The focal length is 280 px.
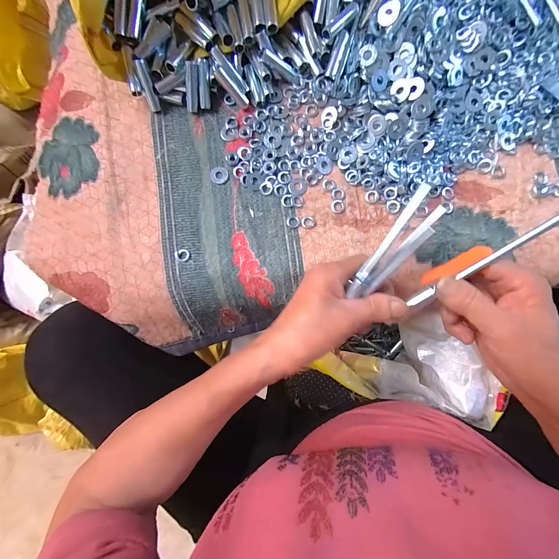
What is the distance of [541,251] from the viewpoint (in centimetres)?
27.9

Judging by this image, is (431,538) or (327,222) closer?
(431,538)

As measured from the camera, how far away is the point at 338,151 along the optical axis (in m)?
0.299

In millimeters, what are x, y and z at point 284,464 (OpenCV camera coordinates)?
(4, 159, 243)

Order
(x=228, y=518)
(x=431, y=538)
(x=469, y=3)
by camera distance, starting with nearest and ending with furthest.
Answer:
(x=431, y=538) < (x=228, y=518) < (x=469, y=3)

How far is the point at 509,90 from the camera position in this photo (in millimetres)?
281

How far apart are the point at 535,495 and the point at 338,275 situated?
0.202 metres

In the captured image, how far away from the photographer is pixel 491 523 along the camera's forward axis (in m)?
0.180

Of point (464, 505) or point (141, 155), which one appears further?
point (141, 155)

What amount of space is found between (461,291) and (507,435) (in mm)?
237

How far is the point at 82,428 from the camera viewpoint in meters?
0.285

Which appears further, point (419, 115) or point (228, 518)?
point (419, 115)

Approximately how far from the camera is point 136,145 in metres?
0.298

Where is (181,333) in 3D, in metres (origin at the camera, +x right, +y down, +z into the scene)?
(-0.113, 0.062, 0.328)

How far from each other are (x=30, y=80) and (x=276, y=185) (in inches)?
21.38

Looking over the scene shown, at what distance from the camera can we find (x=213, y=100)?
301mm

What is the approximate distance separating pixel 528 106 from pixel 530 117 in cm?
1.1

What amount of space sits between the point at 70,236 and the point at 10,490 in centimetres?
81.3

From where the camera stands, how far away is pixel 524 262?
0.925ft

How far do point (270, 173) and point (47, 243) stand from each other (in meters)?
0.246

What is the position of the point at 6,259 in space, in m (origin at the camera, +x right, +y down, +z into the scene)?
(-0.554, -0.041, 0.575)

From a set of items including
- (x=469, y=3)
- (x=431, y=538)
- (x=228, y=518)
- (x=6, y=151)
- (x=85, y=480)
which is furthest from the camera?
(x=6, y=151)

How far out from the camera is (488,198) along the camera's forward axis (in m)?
0.291
